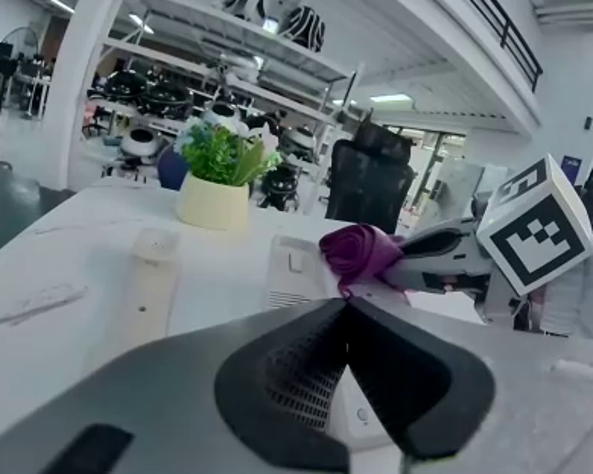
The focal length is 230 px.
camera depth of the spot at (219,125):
32 cm.
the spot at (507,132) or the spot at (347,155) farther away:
The spot at (507,132).
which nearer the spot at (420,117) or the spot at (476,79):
The spot at (476,79).
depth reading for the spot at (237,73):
138 cm.
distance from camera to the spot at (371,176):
113 cm.
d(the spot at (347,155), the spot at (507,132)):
378 cm.
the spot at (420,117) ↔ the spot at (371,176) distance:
421 cm.
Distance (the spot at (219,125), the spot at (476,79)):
295 cm.
